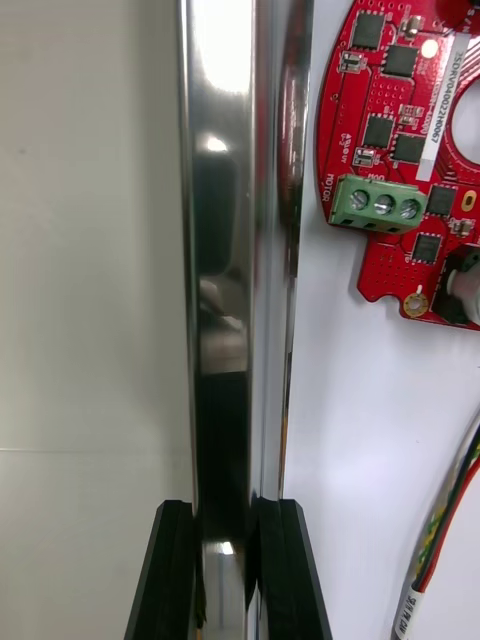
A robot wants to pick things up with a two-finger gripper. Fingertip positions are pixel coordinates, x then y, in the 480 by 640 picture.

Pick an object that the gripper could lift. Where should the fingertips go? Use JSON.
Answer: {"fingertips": [[351, 272], [380, 131]]}

